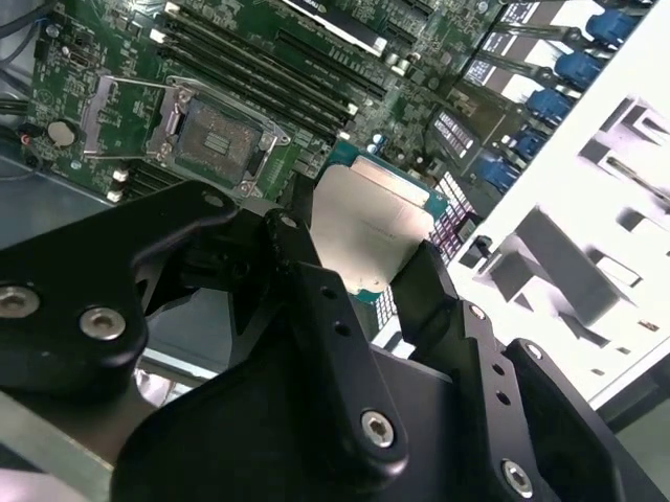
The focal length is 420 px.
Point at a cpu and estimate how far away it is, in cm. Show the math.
Pixel: (367, 220)
Opposite edges: (313, 197), (412, 253)
Size in pixels = sqrt((412 - 313)^2 + (253 - 197)^2) = 114 px
Real size: about 4.1 cm
Depth = focal length * real size / size in pixels = 420 * 4.1 / 114 = 15.1 cm
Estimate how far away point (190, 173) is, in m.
0.351
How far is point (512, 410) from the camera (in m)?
0.082
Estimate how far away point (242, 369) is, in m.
0.071
